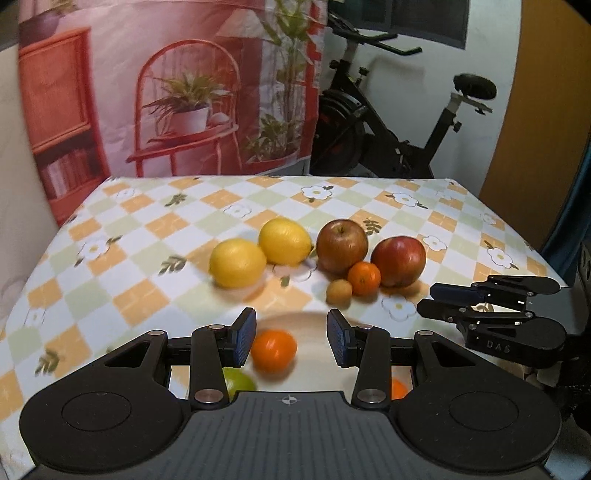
the spot at (376,76) camera distance:
1.31 meters
closest to lens, the spot at (259,22) or the spot at (361,75):
the spot at (259,22)
farther one between the spot at (377,175) and the spot at (277,98):
the spot at (377,175)
the spot at (410,106) distance from viewpoint:
1.27 meters
depth at the spot at (168,196):
0.46 meters
the spot at (410,106) → the spot at (168,196) length:
1.38 meters
